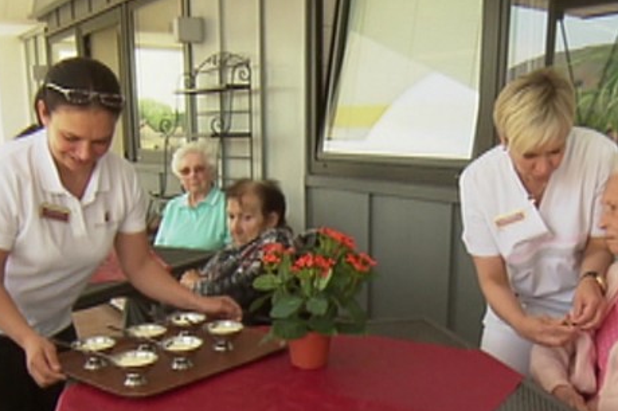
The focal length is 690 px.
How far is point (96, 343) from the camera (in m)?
1.75
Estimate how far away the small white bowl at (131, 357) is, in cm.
162.9
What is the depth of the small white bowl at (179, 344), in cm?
173.4
